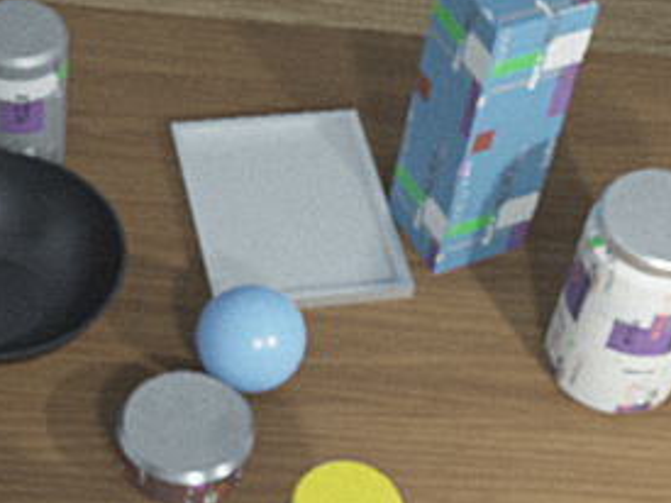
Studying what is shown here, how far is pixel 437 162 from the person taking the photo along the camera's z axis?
1.251m

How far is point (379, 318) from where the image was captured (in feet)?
4.175

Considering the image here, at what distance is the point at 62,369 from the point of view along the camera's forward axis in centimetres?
120.9

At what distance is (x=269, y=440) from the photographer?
47.01 inches

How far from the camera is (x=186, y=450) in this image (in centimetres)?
113.8

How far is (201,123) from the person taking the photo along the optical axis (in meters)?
1.357

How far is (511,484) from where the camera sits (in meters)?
1.197
